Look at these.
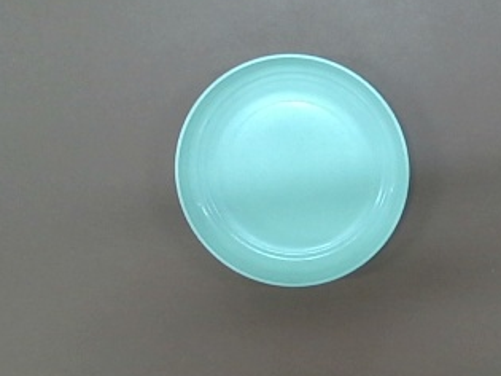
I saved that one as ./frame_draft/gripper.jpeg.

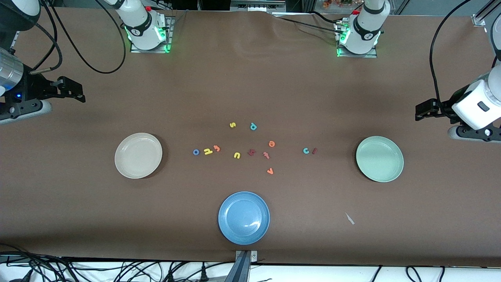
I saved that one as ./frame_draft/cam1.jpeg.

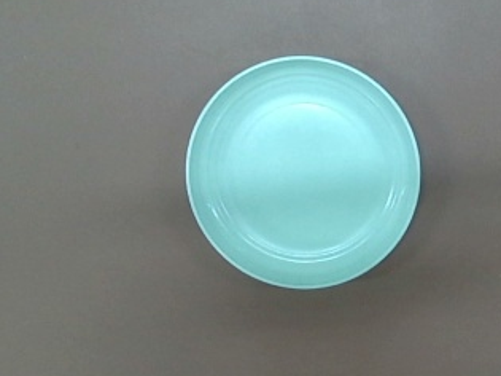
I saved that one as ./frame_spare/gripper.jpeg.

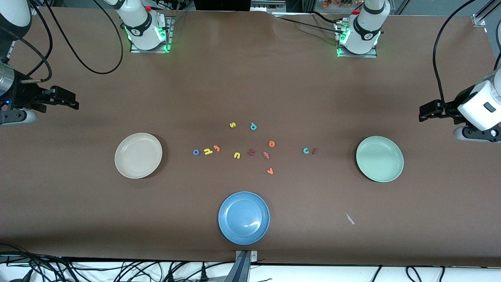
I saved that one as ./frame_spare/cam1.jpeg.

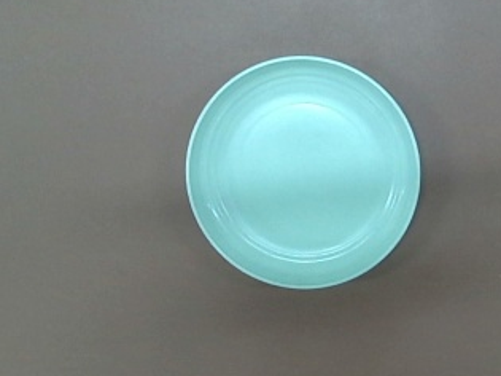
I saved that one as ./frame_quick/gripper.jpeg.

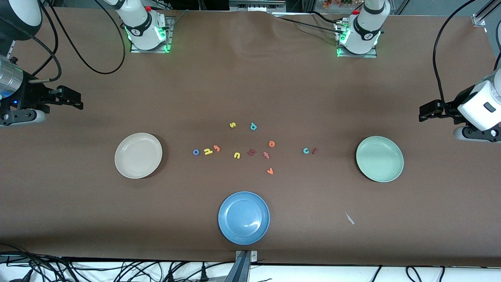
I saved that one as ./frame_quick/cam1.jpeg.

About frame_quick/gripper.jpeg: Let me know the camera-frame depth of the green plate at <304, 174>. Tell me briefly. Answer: The depth of the green plate at <304, 174> is 54.0 centimetres.
